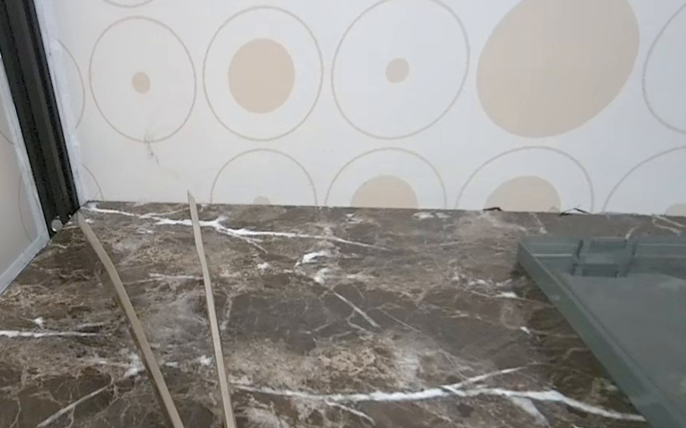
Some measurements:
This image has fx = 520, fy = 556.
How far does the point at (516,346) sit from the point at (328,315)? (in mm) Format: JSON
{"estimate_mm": 104}
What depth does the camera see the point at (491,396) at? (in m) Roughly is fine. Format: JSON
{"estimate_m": 0.29}
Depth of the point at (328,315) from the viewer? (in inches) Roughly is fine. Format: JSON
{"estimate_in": 13}
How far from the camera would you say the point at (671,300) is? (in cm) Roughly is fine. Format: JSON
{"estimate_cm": 38}
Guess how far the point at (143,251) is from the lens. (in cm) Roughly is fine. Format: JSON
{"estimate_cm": 40}
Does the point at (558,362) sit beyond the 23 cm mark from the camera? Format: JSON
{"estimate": true}
